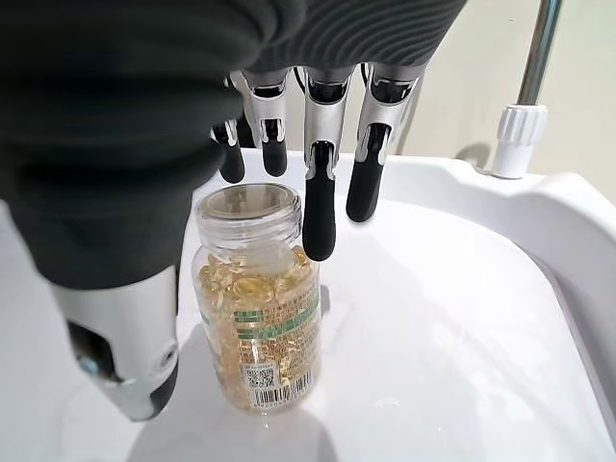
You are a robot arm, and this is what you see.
For the bottle @ (x=255, y=299) versus the surface at (x=27, y=51), closer to the camera is the surface at (x=27, y=51).
The camera sees the surface at (x=267, y=328) at a depth of 112 mm.
Looking through the camera, the surface at (x=228, y=371) is about 123 mm away.
